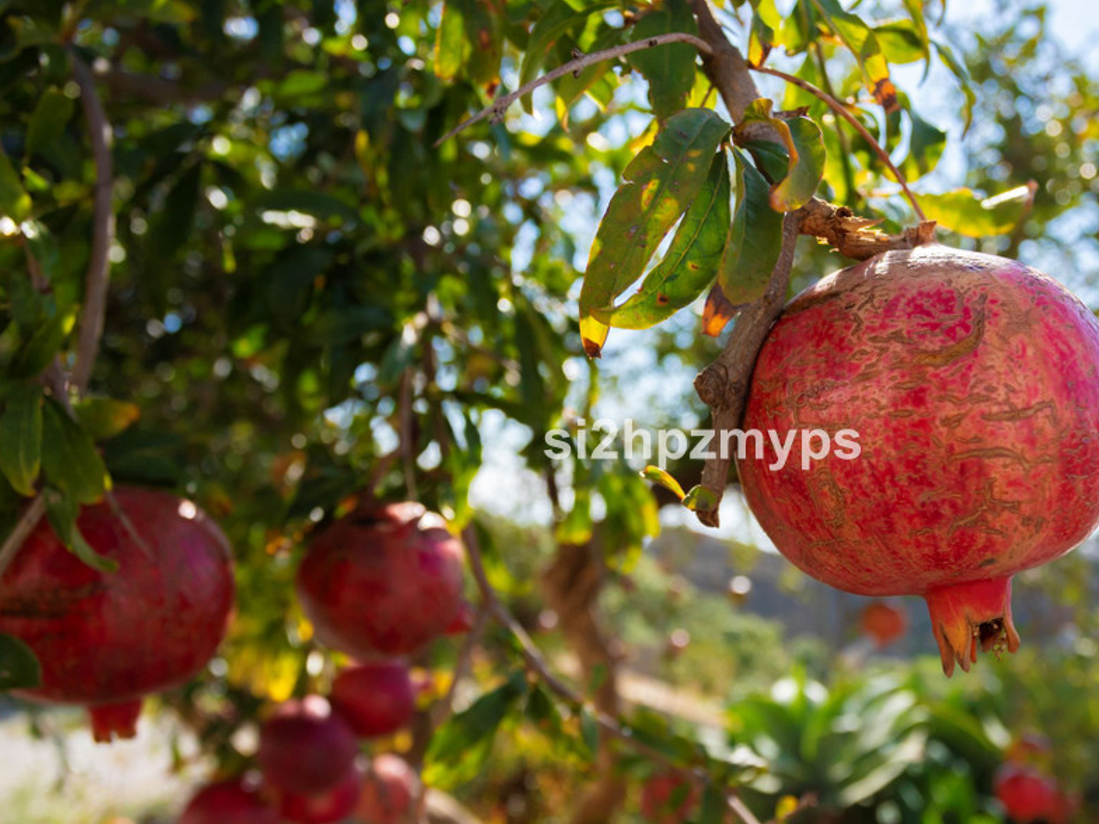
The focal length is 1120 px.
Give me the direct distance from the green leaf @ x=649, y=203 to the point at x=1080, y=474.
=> About 0.129 m apart.
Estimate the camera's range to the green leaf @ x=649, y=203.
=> 0.271 m from the camera.
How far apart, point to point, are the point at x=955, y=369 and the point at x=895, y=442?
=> Roughly 0.024 m in a straight line.
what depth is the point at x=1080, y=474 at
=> Estimated at 0.287 m.
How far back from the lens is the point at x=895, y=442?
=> Around 0.280 m.
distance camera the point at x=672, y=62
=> It's roughly 0.325 m from the lens.
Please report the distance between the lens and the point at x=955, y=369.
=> 0.279 m from the camera.
